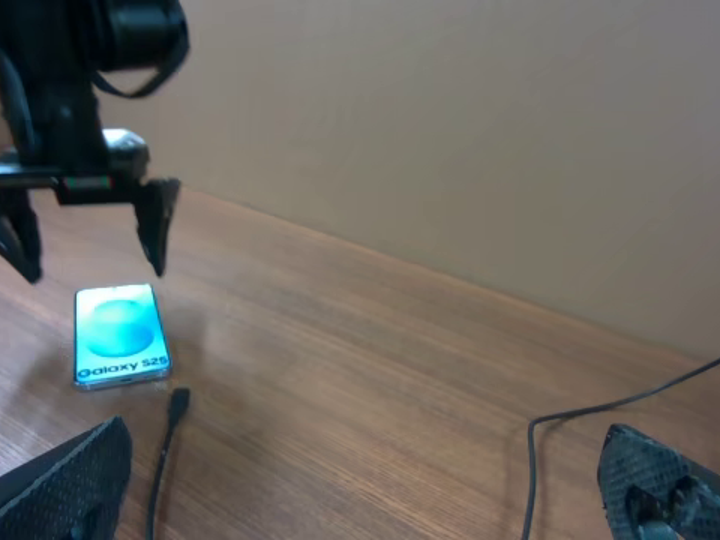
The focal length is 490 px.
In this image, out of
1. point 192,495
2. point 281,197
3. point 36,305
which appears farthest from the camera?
point 281,197

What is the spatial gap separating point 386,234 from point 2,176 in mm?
451

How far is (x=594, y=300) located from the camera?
0.576 meters

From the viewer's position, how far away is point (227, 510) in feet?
0.944

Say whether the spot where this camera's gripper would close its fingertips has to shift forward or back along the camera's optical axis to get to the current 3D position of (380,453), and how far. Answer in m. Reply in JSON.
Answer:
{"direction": "forward", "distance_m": 0.252}

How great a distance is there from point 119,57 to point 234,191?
18.18 inches

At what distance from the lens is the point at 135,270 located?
1.750 feet

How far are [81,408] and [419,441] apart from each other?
0.797ft

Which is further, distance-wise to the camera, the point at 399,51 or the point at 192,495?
the point at 399,51

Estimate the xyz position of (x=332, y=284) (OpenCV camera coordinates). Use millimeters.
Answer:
(-32, 17, 577)

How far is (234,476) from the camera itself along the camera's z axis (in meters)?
0.311

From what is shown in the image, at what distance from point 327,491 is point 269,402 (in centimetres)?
9.1

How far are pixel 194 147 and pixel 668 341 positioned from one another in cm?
72.3

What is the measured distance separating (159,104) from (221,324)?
501 mm

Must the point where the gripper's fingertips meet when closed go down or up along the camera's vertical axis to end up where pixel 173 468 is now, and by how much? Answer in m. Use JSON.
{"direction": "down", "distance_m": 0.092}

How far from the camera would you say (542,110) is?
0.535m

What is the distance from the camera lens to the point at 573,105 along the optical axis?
20.43 inches

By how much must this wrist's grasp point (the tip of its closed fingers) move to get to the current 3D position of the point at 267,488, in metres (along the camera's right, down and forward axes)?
(-0.059, 0.103, 0.212)

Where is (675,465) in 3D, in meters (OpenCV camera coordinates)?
(0.049, 0.030, 0.074)

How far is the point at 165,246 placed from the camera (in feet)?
1.215

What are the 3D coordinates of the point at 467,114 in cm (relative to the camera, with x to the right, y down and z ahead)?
(12.7, -18.4, 57.4)

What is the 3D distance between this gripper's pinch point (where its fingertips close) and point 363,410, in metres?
0.300

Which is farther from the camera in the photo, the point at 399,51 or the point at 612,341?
the point at 399,51

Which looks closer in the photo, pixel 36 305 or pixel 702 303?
pixel 36 305

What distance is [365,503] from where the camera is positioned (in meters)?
0.307

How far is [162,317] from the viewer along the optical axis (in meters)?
0.460

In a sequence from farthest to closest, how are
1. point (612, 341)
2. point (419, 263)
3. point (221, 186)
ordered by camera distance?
point (221, 186)
point (419, 263)
point (612, 341)
